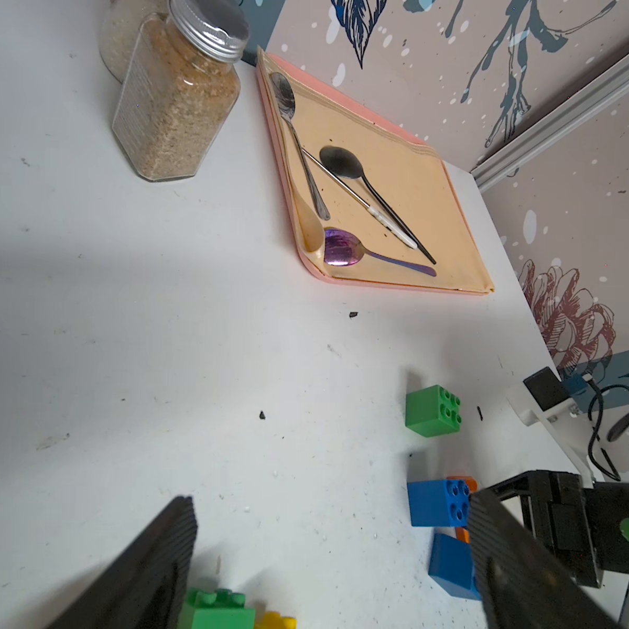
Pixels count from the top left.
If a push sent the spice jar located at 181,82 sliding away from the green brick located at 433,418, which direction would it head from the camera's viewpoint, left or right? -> left
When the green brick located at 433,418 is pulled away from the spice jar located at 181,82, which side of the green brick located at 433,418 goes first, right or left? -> right
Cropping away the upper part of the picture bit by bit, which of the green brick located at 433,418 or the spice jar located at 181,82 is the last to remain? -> the green brick
